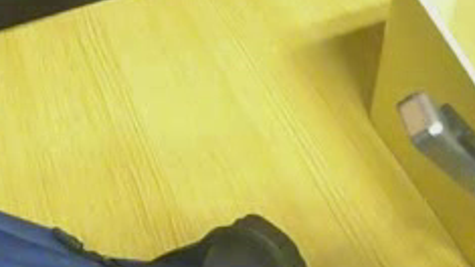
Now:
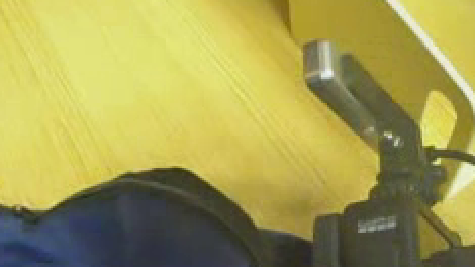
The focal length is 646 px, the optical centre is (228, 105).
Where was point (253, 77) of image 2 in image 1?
[324, 150]
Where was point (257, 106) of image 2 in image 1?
[324, 178]
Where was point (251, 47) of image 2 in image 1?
[326, 120]
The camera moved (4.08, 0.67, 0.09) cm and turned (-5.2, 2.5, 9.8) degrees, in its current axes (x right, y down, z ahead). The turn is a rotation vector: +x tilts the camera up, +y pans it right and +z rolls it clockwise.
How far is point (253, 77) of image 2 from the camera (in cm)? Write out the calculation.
In image 1: (324, 150)
Lens distortion: too large to triangulate
Depth by eye ≈ 55.5 cm
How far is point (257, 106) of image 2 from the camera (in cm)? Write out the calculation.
In image 1: (324, 178)
Lens distortion: too large to triangulate
Depth by eye ≈ 53.8 cm
